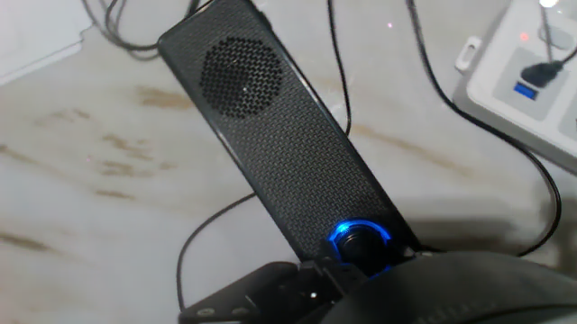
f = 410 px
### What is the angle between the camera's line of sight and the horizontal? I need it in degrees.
84

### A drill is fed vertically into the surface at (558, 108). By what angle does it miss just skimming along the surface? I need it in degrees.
89

